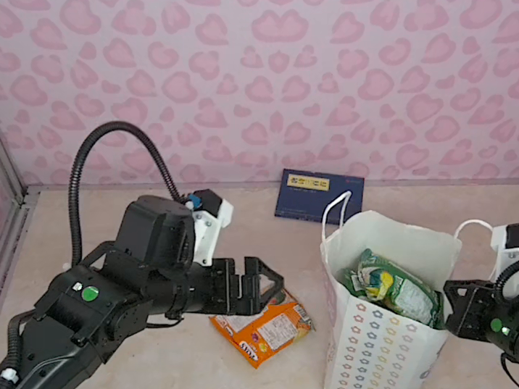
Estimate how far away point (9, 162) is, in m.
1.187
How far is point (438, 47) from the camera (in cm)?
101.8
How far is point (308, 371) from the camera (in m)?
0.951
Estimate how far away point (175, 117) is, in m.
1.122
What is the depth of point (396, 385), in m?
0.800
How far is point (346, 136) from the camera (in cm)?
117.6
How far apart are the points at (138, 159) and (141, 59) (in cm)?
25.1
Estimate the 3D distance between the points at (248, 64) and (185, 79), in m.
0.127
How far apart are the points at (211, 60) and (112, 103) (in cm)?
22.5
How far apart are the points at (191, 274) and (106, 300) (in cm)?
13.3
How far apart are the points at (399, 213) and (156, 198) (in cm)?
77.4
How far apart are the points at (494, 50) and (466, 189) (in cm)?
32.3
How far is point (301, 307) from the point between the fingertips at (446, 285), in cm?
32.9
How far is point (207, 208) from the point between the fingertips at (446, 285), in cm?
34.3
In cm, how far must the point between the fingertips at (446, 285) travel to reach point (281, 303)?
34.9
